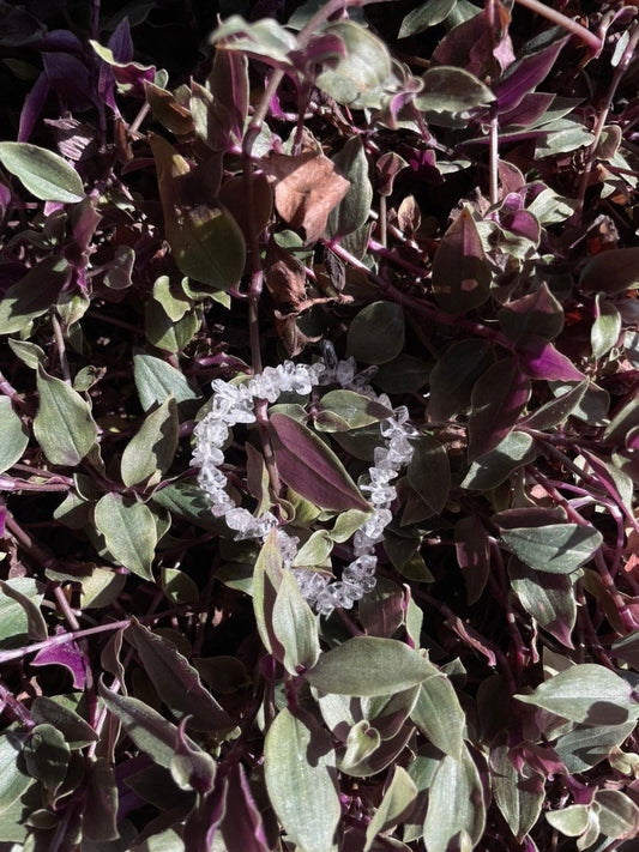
How far should the jaws open to grab the purple leaf at 495,405? Use mm. About 15mm.
How far should the jaws open to grab the brown dried leaf at 305,189? Use mm. About 24mm.
How far should the jaws open to grab the clear quartz bracelet at 374,488? Use mm. About 66mm.
In this picture, how far from the camera is the purple leaf at 495,405? Use mm. About 354mm.
From the clear quartz bracelet at 374,488, how far is the brown dried leaf at 305,189? Use mm. About 92mm.
